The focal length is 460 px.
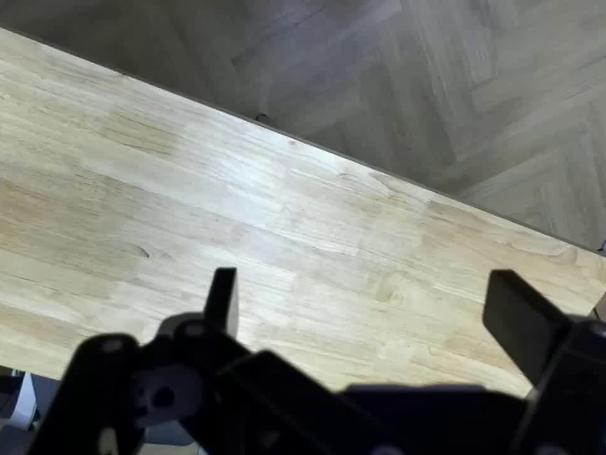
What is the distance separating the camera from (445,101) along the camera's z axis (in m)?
1.31

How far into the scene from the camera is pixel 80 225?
2.122ft

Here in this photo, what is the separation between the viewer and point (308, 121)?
4.280ft

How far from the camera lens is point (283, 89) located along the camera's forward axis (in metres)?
1.26

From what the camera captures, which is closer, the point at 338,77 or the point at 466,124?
the point at 338,77

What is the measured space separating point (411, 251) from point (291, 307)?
20.4 centimetres

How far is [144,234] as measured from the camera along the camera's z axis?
660 millimetres

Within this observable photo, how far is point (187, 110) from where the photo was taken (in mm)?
597

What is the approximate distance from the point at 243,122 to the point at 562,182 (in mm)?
1204

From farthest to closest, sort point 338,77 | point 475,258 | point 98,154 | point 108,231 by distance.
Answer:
point 338,77 → point 475,258 → point 108,231 → point 98,154

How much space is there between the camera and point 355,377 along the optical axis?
31.60 inches

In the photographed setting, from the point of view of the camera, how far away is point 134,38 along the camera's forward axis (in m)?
1.18

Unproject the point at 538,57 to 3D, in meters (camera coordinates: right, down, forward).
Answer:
(0.632, -0.457, 1.289)

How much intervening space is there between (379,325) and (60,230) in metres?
0.51

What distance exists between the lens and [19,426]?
1.21 m

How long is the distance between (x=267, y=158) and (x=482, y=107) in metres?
0.92

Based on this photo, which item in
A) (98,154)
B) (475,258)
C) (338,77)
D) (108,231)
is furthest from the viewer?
(338,77)

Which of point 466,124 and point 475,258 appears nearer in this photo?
point 475,258

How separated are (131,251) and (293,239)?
9.41 inches

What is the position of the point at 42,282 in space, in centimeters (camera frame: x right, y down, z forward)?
(-39.3, 8.3, 67.8)

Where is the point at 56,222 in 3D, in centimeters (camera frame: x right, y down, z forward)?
(-35.1, -0.7, 64.2)

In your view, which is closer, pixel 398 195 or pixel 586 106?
pixel 398 195

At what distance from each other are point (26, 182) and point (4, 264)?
13.9 cm
